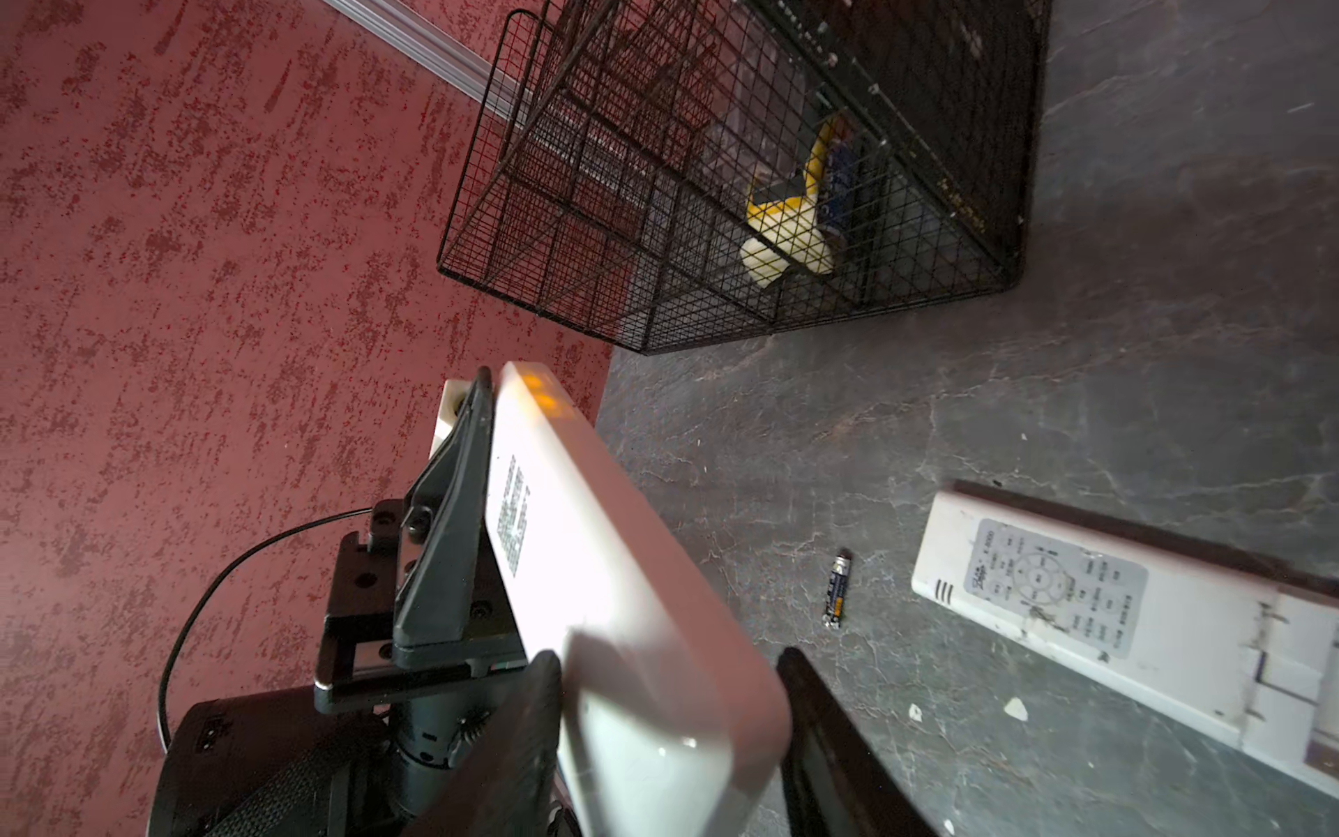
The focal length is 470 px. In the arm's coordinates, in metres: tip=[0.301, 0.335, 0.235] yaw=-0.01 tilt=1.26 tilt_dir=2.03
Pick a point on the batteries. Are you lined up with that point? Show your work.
Batteries: pixel (838, 587)
Spot straight below the gripper: (655, 675)
Error right in the picture ~ -0.099 m (measured in the arm's xy plane; from this camera angle, the point appears right of the landing spot)
Error up in the picture ~ 0.055 m
Picture right, in the arm's axes = (cos(yaw), sin(yaw)) = (cos(-0.01), sin(-0.01)) = (1.000, -0.010)
Picture up, in the arm's axes = (-sin(yaw), cos(yaw)) = (0.010, 1.000)
Move = error right * picture right + error up * picture up = -0.099 * (1.000, -0.010) + 0.055 * (0.010, 1.000) = (-0.098, 0.056) m
Target = tip + move = (0.301, 0.335) + (-0.098, 0.056) = (0.203, 0.391) m
Distance to move = sqrt((-0.098)**2 + 0.056**2) = 0.113 m
Lined up (within 0.02 m)? 0.113 >= 0.02, so no
